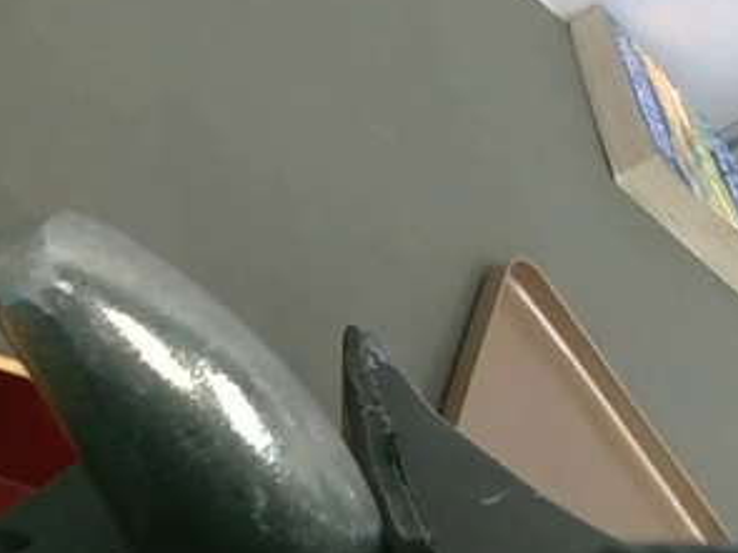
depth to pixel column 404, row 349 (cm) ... 31.6
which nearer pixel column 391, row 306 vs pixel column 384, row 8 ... pixel column 391, row 306
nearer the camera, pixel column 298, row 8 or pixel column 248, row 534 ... pixel column 248, row 534
